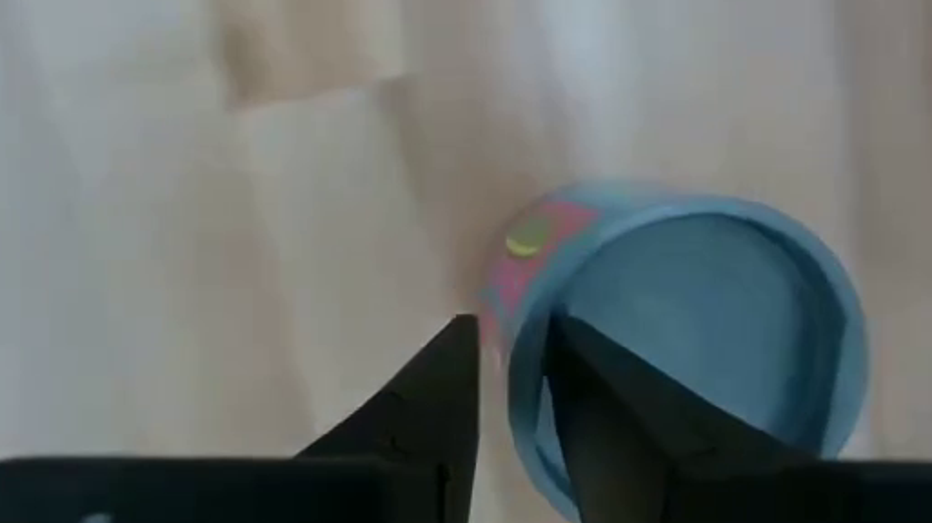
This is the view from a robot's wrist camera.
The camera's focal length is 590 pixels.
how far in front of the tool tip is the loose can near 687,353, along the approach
Approximately 1.0 cm.

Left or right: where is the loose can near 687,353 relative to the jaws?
I'm going with right.

